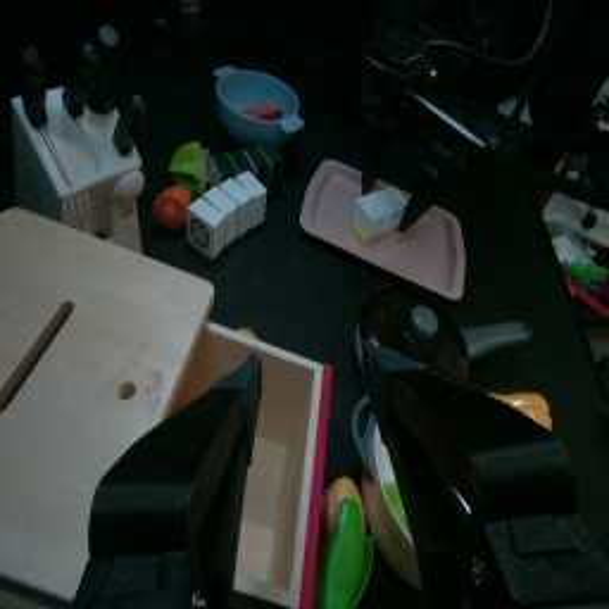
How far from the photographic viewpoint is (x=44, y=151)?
0.259m

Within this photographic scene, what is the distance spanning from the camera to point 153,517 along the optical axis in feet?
0.226

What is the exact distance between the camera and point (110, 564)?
68 mm

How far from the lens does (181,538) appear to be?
0.069m

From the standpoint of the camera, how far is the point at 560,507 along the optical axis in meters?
0.071
